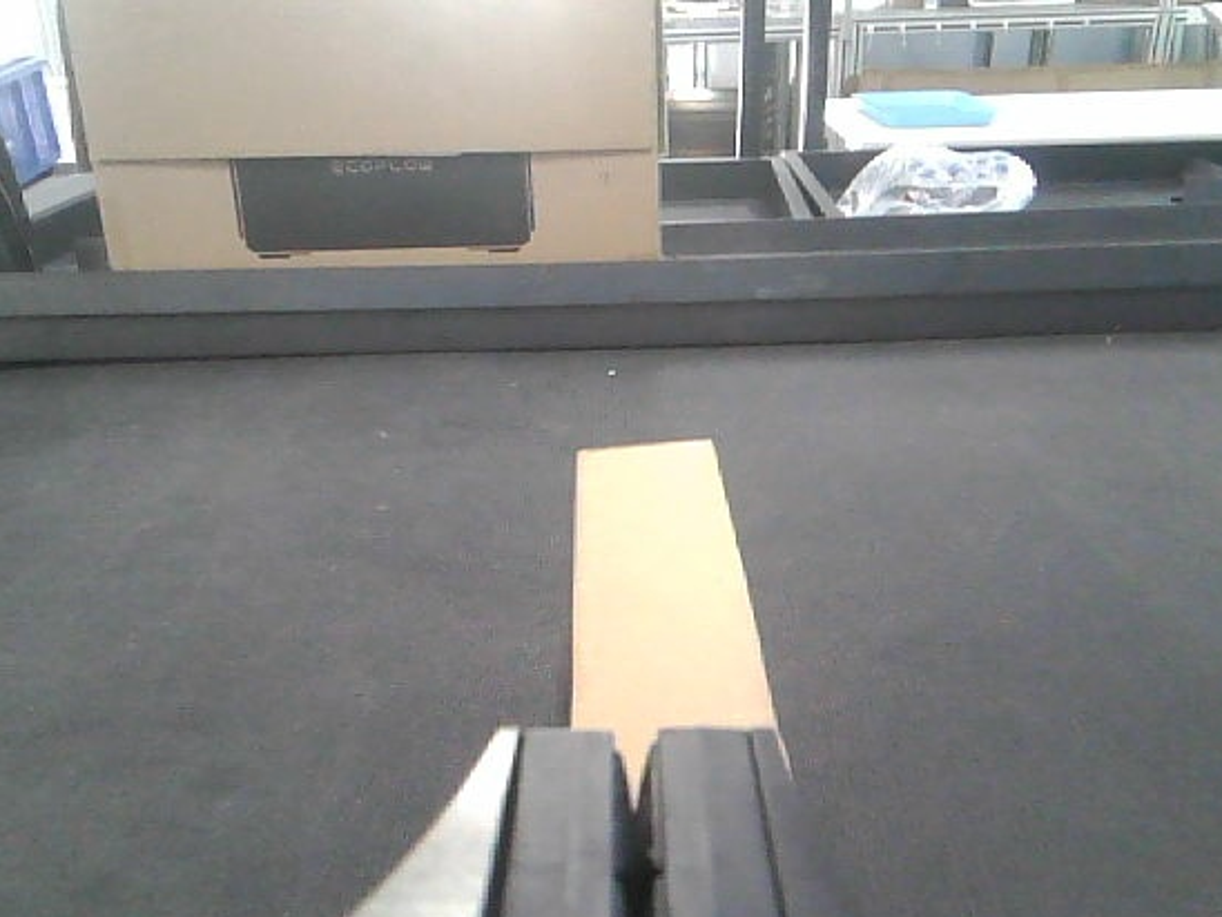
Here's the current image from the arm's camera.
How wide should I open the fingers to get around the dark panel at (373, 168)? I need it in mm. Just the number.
73
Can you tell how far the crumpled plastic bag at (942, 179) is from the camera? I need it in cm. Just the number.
160.1
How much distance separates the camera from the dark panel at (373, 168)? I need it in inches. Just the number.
35.6
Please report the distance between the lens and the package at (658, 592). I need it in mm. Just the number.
338
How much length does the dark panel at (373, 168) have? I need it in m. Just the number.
0.242
